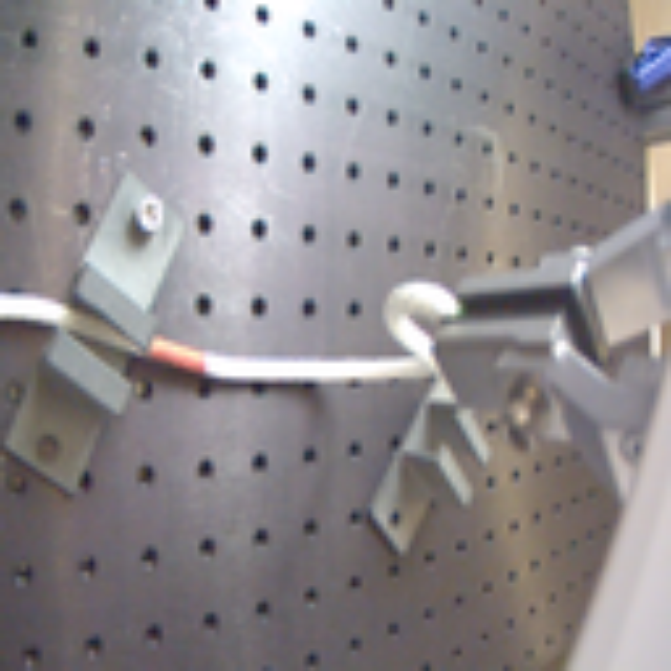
For the log: distance between pixel <228, 285> and the small clip at <421, 474> in cm? Don't guess: give 'NOT_FOUND' if it isn't shown.
=> 11.9 cm
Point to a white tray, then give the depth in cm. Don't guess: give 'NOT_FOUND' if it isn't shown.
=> NOT_FOUND
